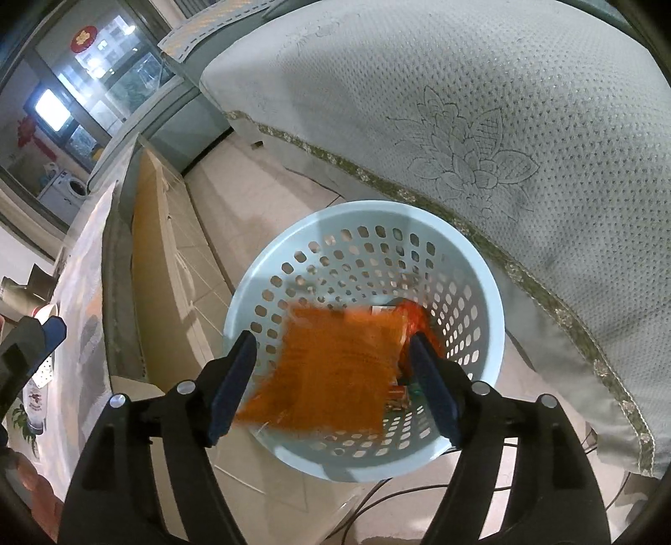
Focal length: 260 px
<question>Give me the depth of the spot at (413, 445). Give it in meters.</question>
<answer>0.174 meters</answer>
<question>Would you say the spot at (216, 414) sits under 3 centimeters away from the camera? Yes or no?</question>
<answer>no</answer>
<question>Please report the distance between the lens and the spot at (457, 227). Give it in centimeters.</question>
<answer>29.0 centimeters</answer>
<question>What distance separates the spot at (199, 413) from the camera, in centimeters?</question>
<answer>6.1 centimeters</answer>
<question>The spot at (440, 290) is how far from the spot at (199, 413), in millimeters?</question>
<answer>295 millimeters</answer>
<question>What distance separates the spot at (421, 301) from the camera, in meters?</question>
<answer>0.379 meters</answer>
